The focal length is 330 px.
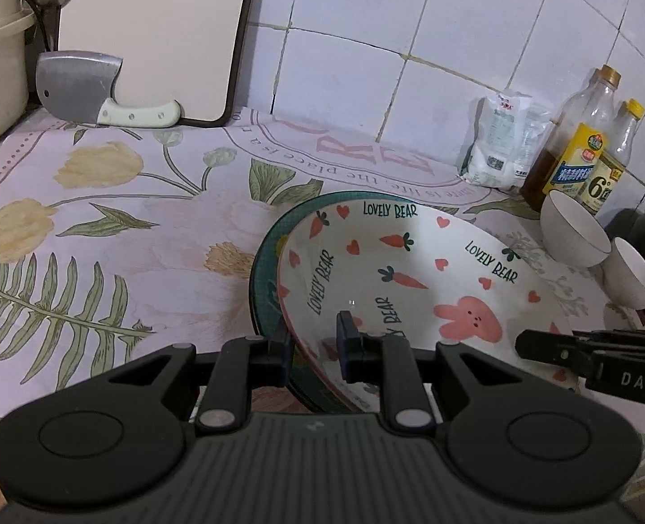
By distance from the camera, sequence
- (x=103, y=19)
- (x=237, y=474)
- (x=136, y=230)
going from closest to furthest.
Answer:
(x=237, y=474), (x=136, y=230), (x=103, y=19)

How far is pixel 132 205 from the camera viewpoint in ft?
0.841

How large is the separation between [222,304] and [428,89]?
0.365 meters

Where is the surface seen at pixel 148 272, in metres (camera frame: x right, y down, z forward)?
(-0.124, 0.009, 0.217)

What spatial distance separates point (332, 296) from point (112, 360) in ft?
0.460

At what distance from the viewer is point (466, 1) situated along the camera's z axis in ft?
0.941

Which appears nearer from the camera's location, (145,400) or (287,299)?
(145,400)

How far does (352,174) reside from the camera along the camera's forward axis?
362mm

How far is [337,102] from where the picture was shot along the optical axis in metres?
0.405

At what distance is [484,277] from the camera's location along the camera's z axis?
235mm

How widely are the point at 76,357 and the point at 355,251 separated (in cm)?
19.5

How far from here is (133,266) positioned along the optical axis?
21.7 centimetres

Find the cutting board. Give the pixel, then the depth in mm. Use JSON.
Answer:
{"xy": [152, 34], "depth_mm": 284}

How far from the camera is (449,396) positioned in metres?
0.080

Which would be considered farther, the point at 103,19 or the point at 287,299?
the point at 103,19

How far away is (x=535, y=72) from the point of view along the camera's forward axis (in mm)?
339

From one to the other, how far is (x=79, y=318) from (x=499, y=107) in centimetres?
48.9

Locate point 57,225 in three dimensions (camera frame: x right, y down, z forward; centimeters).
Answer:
(-22.4, -2.8, 21.8)
